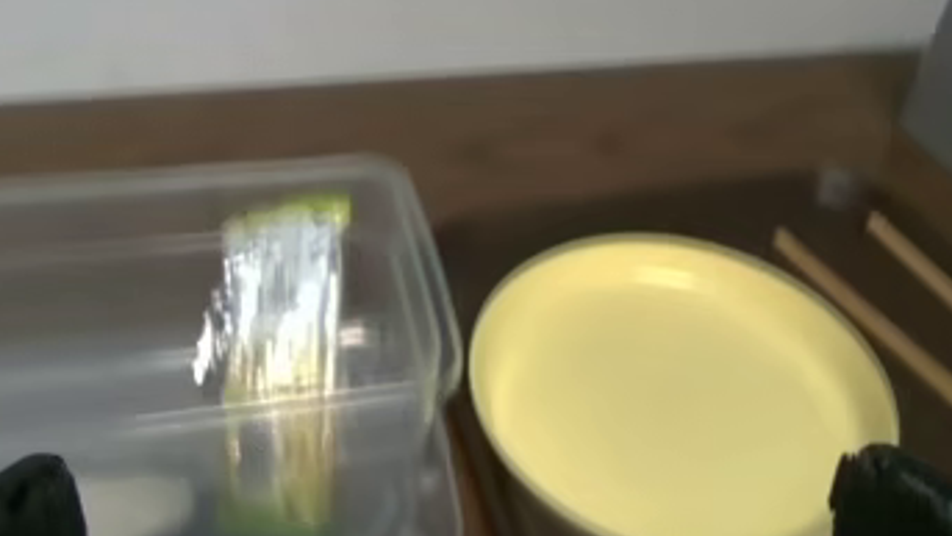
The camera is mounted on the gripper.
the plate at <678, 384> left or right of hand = right
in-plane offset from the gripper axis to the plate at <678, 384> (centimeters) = right 10.4 / down 19.5
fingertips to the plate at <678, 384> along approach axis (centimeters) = 26.1
